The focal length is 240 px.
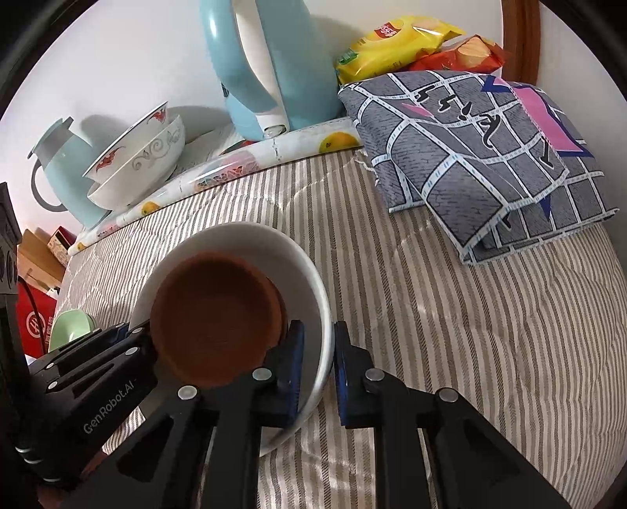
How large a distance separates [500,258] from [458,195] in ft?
0.233

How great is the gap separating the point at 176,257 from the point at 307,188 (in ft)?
0.429

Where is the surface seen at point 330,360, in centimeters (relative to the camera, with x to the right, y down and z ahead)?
(0.4, 3.5, 8.5)

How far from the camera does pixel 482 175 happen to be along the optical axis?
10.4 cm

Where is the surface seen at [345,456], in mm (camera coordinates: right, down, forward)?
(15, 110, 108)

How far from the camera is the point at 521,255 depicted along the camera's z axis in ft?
0.447

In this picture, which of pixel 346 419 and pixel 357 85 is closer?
pixel 346 419

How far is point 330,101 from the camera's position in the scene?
0.230m

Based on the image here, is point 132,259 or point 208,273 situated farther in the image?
point 132,259

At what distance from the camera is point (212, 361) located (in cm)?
11.2

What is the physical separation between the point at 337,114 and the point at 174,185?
213 millimetres

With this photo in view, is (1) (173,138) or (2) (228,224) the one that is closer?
(2) (228,224)

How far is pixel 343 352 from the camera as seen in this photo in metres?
0.089

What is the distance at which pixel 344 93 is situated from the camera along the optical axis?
171 mm

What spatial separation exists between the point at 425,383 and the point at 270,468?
11.0 cm

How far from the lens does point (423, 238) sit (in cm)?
16.2

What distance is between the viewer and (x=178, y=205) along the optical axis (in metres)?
0.256
